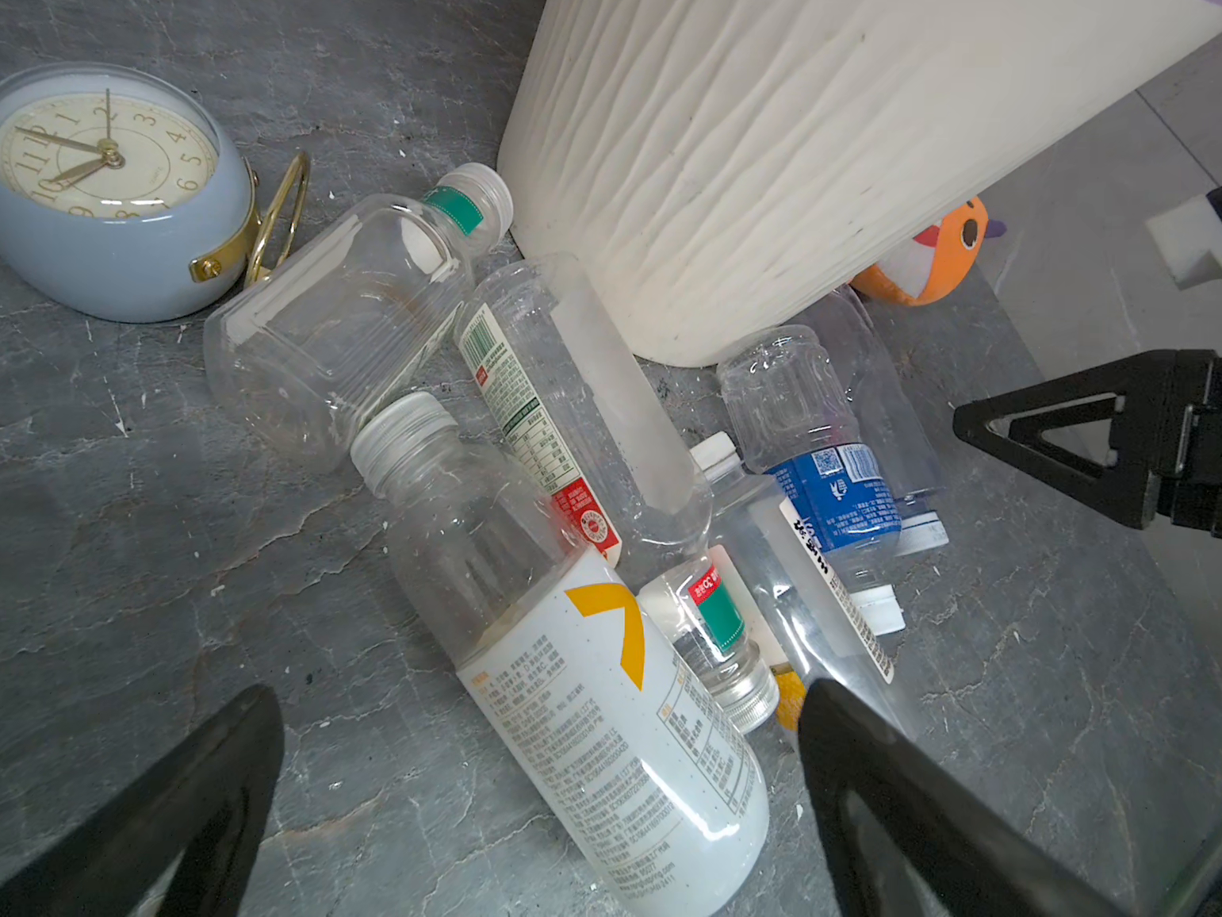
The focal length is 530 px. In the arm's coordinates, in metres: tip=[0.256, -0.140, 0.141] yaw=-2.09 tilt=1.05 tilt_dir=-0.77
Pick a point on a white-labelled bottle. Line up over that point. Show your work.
White-labelled bottle: at (606, 707)
Going straight down, the gripper lands at: (397, 742)
Error right in the picture ≈ 0.051 m
Error up in the picture ≈ 0.007 m
Picture right, in the arm's axes = (cos(yaw), sin(yaw)) = (cos(-2.09), sin(-2.09)) = (-0.496, -0.868)
Picture up, in the arm's axes = (-sin(yaw), cos(yaw)) = (0.868, -0.496)
Move = error right · picture right + error up · picture up = 0.051 · (-0.496, -0.868) + 0.007 · (0.868, -0.496) = (-0.019, -0.048) m
Target = tip + move = (0.256, -0.140) + (-0.019, -0.048) = (0.237, -0.188) m
Length of the move = √((-0.019)² + (-0.048)²) = 0.052 m
Lined up already (within 0.02 m)? 0.052 ≥ 0.02, so no
